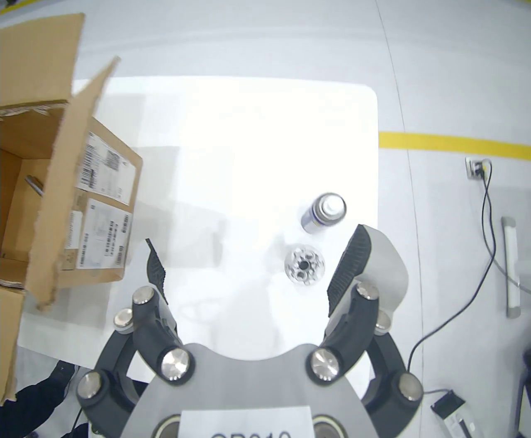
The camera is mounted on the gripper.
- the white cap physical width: 2.8 centimetres
